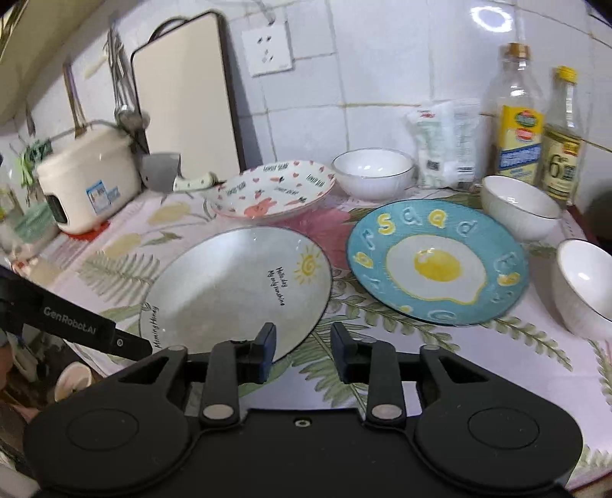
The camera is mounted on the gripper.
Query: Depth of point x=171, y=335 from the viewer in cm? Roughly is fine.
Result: 25 centimetres
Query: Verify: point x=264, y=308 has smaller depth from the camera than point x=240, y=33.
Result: yes
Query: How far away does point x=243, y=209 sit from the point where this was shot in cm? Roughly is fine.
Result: 45 centimetres
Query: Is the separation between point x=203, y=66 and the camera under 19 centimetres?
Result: no
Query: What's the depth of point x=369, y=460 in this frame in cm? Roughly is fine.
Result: 4 centimetres
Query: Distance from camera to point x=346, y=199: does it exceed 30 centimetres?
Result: yes
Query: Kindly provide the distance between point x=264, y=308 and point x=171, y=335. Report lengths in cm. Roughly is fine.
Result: 10 centimetres
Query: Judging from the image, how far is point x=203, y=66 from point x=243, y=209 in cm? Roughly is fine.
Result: 30 centimetres
